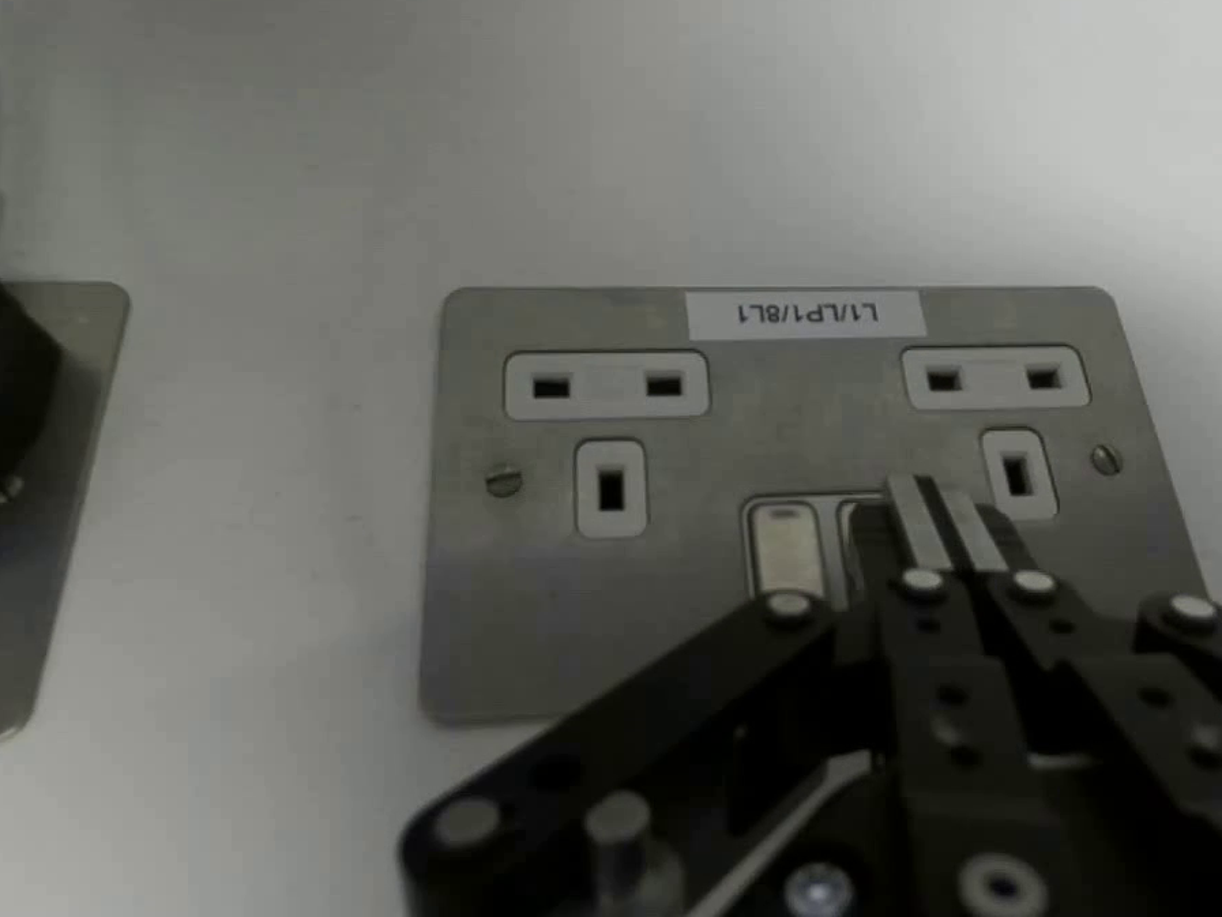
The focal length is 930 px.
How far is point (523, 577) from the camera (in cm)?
16.7
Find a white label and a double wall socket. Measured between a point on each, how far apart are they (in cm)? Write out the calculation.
White label: at (733, 315), depth ≈ 19.7 cm
Double wall socket: at (666, 421), depth ≈ 18.5 cm
Difference in the image plane ≈ 2.6 cm
Depth difference = 19.7 − 18.5 = 1.2 cm
Total distance = √(difference in the image plane² + depth difference²) = √(2.6² + 1.2²) = 2.9 cm
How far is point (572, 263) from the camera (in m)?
0.199
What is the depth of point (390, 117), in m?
0.210
